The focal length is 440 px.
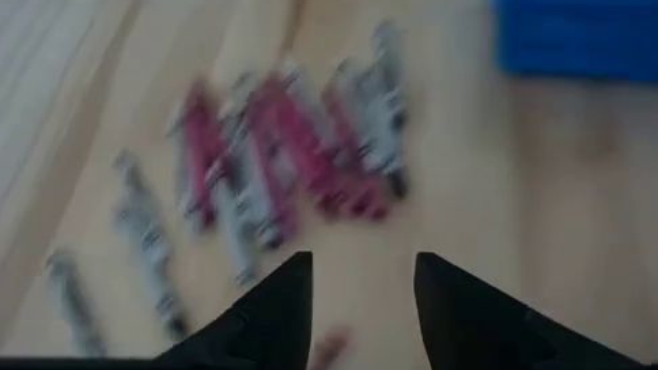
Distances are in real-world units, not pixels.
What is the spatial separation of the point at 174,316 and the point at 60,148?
152 mm

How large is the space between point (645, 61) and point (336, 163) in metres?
0.155

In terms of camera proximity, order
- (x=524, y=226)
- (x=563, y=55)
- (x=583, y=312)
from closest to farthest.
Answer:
1. (x=583, y=312)
2. (x=524, y=226)
3. (x=563, y=55)

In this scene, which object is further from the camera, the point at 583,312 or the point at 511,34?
the point at 511,34

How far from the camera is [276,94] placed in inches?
10.12

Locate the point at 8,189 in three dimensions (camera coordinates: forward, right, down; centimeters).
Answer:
(27.1, -19.9, 0.3)

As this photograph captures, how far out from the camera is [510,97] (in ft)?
0.772

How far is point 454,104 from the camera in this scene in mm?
240

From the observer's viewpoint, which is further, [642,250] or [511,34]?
[511,34]

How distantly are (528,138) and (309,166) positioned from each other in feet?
0.363

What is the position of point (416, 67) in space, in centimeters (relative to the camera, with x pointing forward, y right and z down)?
(25.8, 5.1, -6.8)

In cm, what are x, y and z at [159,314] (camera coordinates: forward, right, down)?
(20.8, -8.1, 6.2)

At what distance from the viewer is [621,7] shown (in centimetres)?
18.5

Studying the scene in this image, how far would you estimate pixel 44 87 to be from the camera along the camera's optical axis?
316 mm

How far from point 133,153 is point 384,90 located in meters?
0.153

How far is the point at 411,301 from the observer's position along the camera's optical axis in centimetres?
18.9

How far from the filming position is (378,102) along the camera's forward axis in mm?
242

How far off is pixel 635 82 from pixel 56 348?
318 mm

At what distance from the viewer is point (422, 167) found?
0.223 meters

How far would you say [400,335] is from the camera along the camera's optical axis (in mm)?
183

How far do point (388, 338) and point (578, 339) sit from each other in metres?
0.127

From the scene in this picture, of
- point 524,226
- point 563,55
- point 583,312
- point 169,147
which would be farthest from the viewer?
point 169,147

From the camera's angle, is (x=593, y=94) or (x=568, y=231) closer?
(x=568, y=231)
